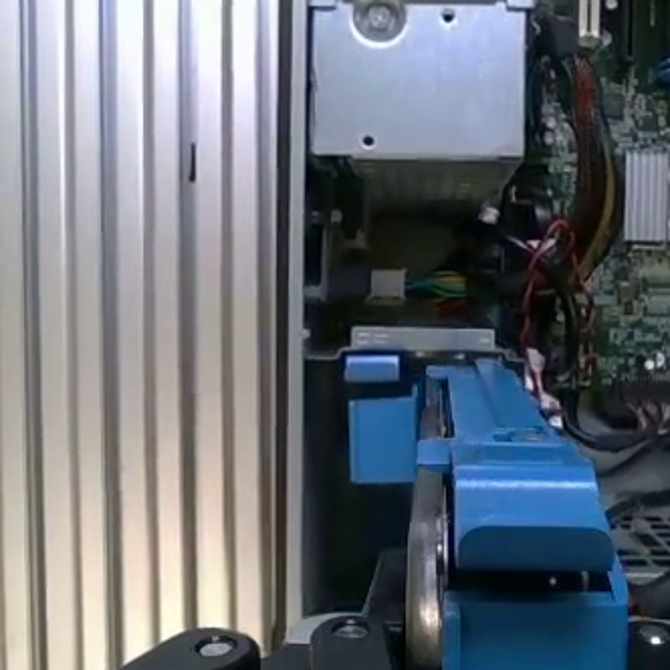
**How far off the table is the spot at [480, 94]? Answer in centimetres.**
Roughly 16.4 centimeters

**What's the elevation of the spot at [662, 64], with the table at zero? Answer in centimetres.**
Roughly 2.5 centimeters

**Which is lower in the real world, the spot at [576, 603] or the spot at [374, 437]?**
The spot at [374, 437]

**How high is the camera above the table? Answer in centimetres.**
Roughly 39.9 centimeters

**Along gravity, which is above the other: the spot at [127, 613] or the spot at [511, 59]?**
The spot at [511, 59]

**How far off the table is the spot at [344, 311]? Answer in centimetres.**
Roughly 12.5 centimeters

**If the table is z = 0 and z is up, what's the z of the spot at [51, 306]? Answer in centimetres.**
Roughly 0.0 centimeters

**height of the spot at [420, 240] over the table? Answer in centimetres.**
Roughly 2.6 centimeters

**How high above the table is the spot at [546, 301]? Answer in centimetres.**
Roughly 6.4 centimeters

